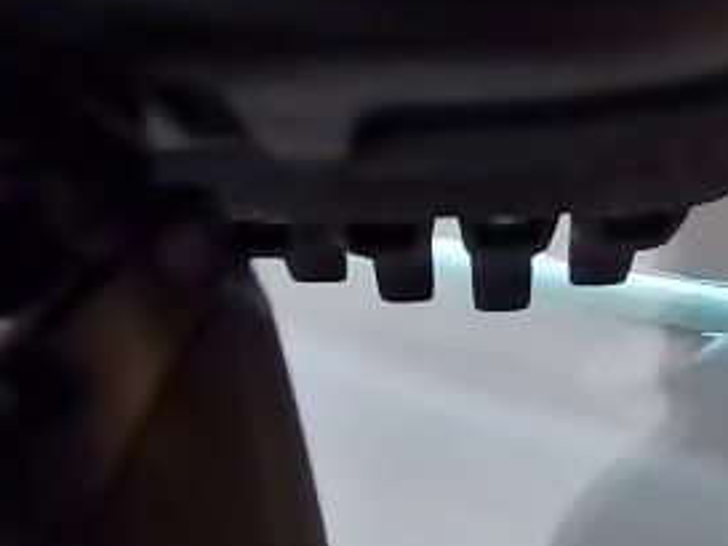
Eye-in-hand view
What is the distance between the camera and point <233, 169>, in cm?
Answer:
6.6
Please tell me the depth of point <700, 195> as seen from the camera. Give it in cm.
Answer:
7.5
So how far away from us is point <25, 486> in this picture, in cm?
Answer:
4.8
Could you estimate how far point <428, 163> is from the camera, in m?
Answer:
0.068
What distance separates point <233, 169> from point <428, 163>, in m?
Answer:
0.016
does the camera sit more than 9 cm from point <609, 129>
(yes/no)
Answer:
no
